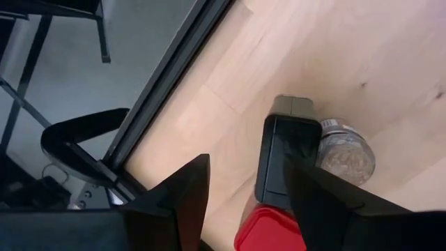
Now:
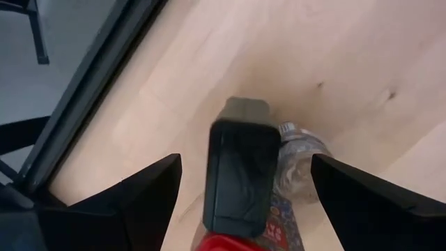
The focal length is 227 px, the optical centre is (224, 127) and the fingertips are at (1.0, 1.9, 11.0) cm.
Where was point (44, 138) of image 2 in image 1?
[127, 125]
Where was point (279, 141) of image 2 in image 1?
[320, 134]
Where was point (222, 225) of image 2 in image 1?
[270, 199]
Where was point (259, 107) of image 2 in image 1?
[304, 104]
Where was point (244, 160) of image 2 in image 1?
[292, 147]
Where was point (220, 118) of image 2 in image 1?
[271, 113]
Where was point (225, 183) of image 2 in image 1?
[274, 165]
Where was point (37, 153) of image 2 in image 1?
[121, 136]
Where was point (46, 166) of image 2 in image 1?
[126, 147]
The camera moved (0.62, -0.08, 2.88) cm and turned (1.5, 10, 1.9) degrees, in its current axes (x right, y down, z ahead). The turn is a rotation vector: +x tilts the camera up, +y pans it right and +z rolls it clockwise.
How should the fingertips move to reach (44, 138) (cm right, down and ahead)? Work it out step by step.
Match in image 1: (127, 125)
Lens distortion: small
With the camera's turn undone = (127, 125) rotated by (-1.5, -10, -1.9) degrees = (76, 135)
Disparity in x = 76 - 44 = 32 px
Pixels from centre = 76 - 224 = -148 px
Depth = (focal length * move right - pixels from centre * move ahead) / disparity = (227 * 0.62 - (-148) * 2.88) / 32 = (140.74 - (-426.24)) / 32 = 566.98 / 32 = 17.7 cm
Right of the camera ~ -14.3 cm
Down from the camera ~ 0.8 cm
Offset = (right, down, depth) - fingertips = (-14.3, 0.8, 17.7) - (1.0, 1.9, 11.0) = (-15.3, -1.1, 6.7) cm
Between the fingers? no
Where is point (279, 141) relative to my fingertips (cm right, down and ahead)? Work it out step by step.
Match in image 1: (320, 134)
Lens distortion: small
With the camera's turn undone = (320, 134) rotated by (-1.5, -10, -1.9) degrees = (276, 137)
Disparity in y = 137 - 141 = -4 px, too small to triangulate
Depth by eye ~ 9.4 cm
Right of the camera = (x - centre x) * depth / focal length = (279 - 224) * 9.4 / 227 = 2.3 cm
Down from the camera = (y - centre y) * depth / focal length = (141 - 127) * 9.4 / 227 = 0.6 cm
Offset = (right, down, depth) - fingertips = (2.3, 0.6, 9.4) - (1.0, 1.9, 11.0) = (1.3, -1.3, -1.6) cm
Between the fingers? maybe
